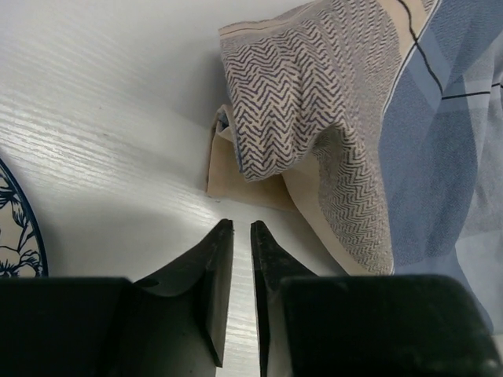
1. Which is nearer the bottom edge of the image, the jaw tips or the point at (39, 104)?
The jaw tips
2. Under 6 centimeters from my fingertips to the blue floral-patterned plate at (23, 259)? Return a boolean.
False
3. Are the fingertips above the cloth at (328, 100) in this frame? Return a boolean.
False
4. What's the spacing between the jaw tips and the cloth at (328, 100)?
Approx. 74 millimeters
